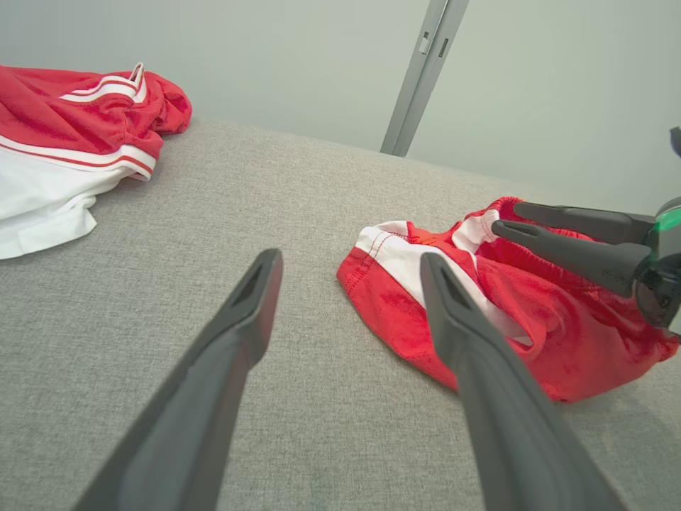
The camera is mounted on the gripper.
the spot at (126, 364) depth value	0.172 meters
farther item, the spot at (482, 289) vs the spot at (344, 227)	the spot at (344, 227)
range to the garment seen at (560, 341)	0.207 meters
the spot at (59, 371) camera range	0.161 meters
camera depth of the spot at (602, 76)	0.713 meters
